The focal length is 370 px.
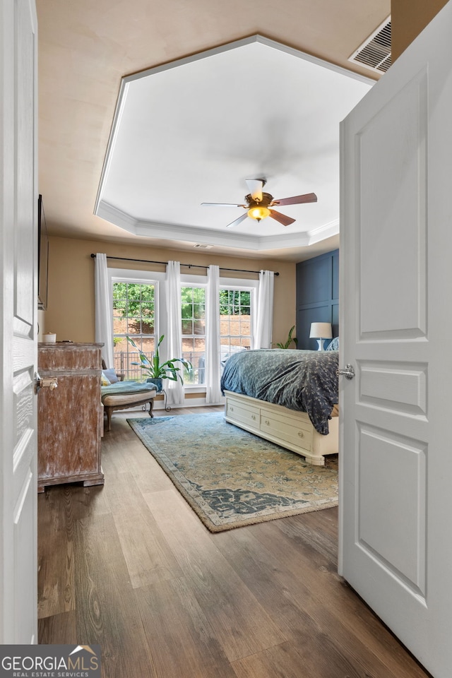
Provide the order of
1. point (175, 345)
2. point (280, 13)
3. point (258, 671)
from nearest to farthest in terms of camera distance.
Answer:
point (258, 671), point (280, 13), point (175, 345)

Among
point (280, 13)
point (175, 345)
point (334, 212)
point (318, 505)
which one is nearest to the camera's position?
point (280, 13)

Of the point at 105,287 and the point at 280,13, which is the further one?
the point at 105,287

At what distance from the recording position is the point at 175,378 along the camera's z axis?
19.0 feet

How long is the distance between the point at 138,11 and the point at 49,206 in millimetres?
2857

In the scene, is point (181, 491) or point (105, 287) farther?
point (105, 287)

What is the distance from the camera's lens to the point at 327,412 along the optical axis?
307 cm

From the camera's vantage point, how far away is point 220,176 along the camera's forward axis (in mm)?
3908

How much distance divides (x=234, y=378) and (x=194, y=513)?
2395 millimetres

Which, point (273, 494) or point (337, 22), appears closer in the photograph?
point (337, 22)

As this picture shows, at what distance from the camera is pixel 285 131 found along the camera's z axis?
120 inches

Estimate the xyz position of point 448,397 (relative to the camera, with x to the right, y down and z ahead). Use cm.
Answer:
(65, 17, 108)

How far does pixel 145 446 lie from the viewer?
371 cm

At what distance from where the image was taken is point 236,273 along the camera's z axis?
6570mm

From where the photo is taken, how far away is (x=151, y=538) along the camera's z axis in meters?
1.98

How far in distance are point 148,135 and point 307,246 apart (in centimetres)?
335

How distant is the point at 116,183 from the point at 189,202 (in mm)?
920

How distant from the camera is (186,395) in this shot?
6.23 m

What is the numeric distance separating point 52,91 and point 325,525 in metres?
3.06

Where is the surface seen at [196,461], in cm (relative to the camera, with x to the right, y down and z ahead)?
(-25, 106, 319)

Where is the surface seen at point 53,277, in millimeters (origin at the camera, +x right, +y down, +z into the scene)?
(-2482, -888, 5324)

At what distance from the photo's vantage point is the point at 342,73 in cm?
229

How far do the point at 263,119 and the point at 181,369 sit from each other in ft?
13.1
